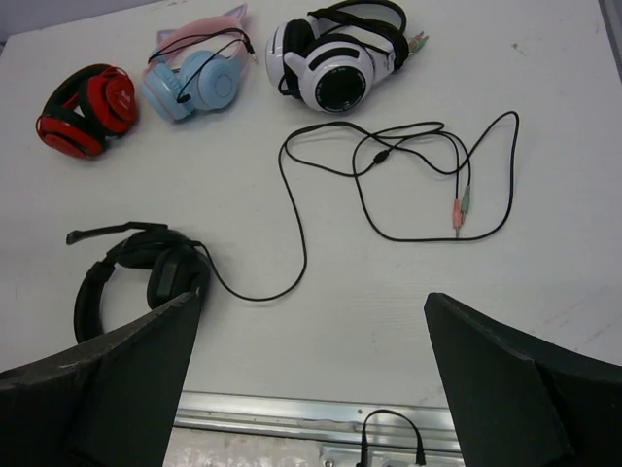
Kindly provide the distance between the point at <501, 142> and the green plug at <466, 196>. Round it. Roughly 8 centimeters in a straight line.
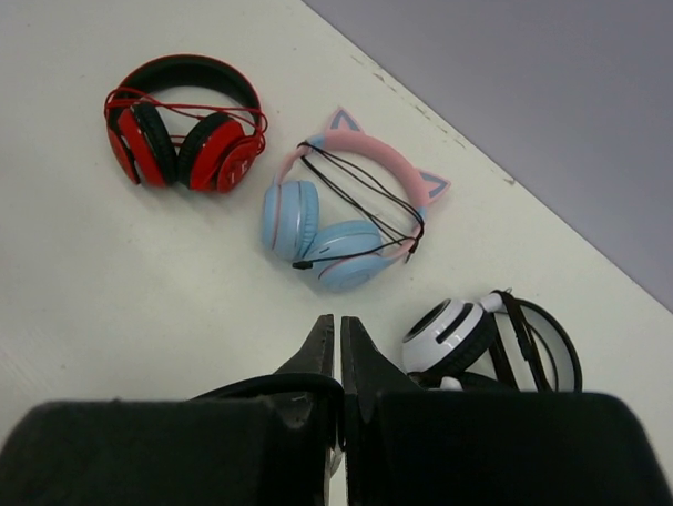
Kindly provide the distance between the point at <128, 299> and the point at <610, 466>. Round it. Roughly 48 centimeters in a straight line.
